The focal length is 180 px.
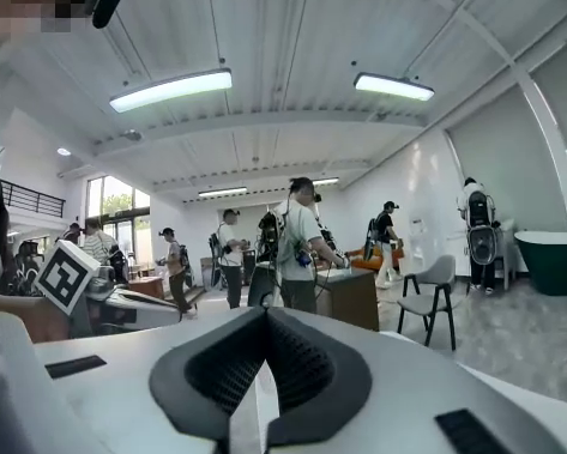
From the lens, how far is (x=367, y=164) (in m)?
4.498

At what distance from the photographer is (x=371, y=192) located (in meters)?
4.836

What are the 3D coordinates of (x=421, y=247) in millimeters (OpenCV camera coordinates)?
(2876, 442, 3342)

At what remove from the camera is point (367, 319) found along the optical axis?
5.035 ft

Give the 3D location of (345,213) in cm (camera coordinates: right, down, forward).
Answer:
(208.5, -43.1, 595.0)

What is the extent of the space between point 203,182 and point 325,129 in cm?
299.6

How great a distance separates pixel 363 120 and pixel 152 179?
14.687 feet

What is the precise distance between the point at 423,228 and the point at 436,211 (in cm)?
46.9

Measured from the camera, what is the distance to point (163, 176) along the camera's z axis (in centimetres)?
357.6

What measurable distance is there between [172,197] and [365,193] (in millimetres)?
5611

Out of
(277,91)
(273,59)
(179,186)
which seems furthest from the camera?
(179,186)

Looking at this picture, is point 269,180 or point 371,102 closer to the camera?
point 371,102

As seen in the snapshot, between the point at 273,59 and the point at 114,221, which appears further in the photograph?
the point at 114,221

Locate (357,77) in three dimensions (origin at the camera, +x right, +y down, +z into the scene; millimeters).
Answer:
(785, -1510, 1469)

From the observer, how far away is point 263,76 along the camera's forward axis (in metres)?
1.639

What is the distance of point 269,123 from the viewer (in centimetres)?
223.1

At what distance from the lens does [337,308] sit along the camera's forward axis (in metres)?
1.510

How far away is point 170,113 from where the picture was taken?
6.057 feet

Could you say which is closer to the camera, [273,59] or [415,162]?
[273,59]

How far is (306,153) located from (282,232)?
9.858 ft

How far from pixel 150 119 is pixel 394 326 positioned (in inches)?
156.78

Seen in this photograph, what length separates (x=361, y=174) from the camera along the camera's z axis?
5067 millimetres

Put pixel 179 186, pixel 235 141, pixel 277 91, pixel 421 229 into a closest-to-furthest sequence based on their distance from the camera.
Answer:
pixel 277 91, pixel 235 141, pixel 421 229, pixel 179 186
